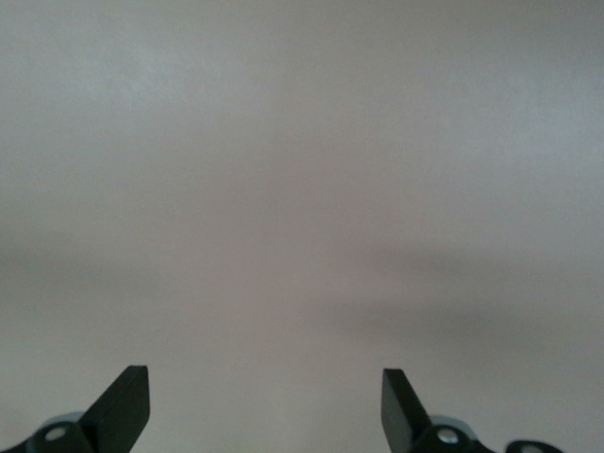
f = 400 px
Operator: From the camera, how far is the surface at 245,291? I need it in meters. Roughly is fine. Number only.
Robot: 0.54
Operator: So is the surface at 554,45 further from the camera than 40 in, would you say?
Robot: no
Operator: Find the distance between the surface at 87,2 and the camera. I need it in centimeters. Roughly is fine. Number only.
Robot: 47
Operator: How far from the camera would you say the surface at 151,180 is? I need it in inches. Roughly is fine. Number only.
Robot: 20
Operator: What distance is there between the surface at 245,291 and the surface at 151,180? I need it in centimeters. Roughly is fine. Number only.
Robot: 19
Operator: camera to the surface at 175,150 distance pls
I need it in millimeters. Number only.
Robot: 504
